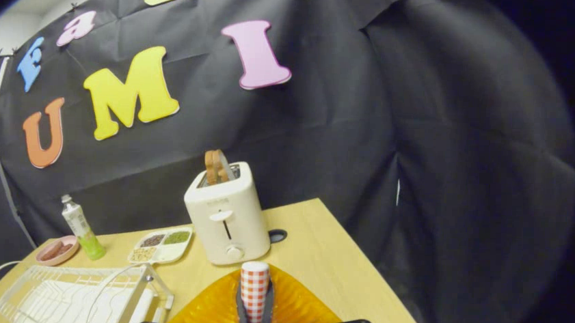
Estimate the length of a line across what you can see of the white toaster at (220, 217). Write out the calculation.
Real span: about 11.6 cm
Edges: (194, 225), (260, 206)
Span in pixels = sqrt((260 - 194)^2 + (225 - 206)^2) = 69 px
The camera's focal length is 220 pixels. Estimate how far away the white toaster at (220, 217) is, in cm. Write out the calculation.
Distance = focal length * real span / span in pixels = 220 * 11.6 / 69 = 37.0 cm
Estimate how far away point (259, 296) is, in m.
0.103
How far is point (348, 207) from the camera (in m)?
0.742
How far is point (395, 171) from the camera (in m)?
0.711
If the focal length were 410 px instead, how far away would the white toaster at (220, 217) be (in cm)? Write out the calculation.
Distance = focal length * real span / span in pixels = 410 * 11.6 / 69 = 68.9 cm
